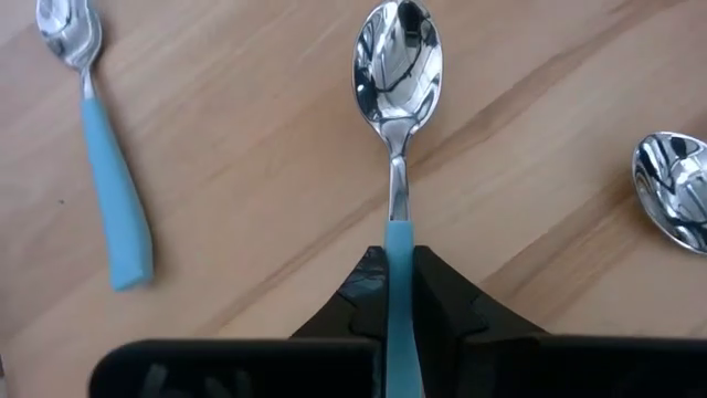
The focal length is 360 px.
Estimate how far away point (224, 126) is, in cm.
14.7
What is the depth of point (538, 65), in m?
0.13
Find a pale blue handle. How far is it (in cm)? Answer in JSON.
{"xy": [128, 242], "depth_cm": 13.3}
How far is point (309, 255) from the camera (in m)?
0.13
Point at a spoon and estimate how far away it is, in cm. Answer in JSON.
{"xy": [67, 17], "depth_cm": 16.3}
